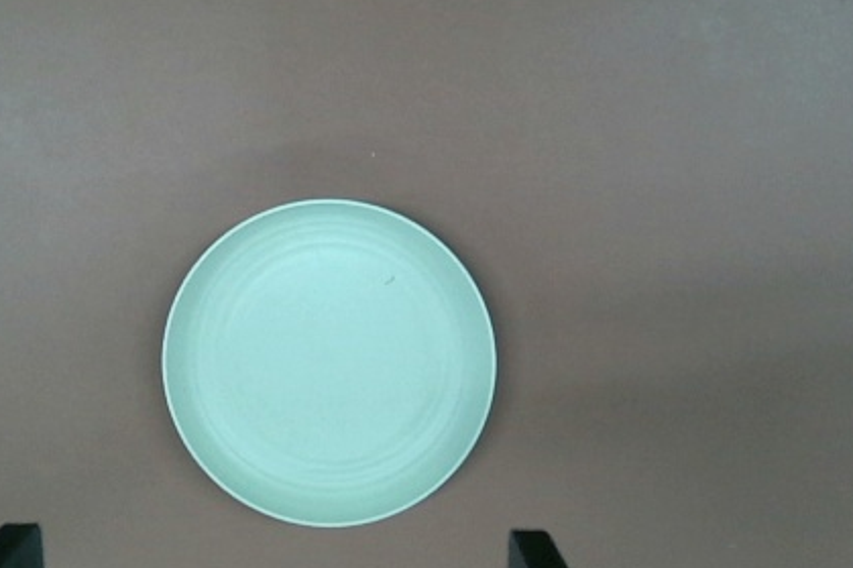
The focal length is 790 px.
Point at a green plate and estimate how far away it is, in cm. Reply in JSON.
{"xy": [332, 355], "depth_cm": 55.8}
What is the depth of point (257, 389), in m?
0.560
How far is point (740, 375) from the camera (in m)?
0.554
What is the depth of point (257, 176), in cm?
55.4
